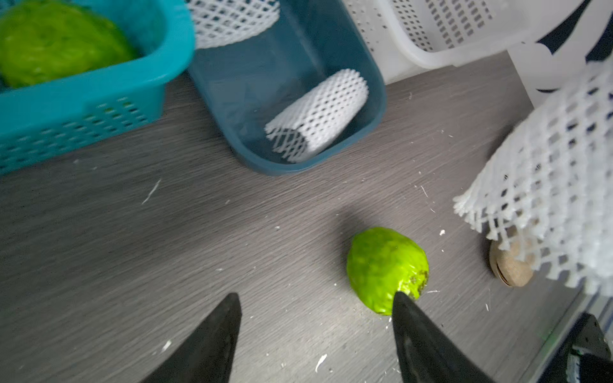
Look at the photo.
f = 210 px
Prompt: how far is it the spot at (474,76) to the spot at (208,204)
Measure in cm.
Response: Straight line: 48.7 cm.

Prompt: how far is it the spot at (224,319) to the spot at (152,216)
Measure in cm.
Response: Straight line: 14.4 cm.

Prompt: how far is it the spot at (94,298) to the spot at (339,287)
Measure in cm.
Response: Straight line: 20.2 cm.

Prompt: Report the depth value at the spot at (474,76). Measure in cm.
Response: Depth: 39.5 cm.

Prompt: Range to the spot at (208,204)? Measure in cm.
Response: Approximately 19.7 cm.

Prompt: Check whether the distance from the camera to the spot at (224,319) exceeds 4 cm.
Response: Yes

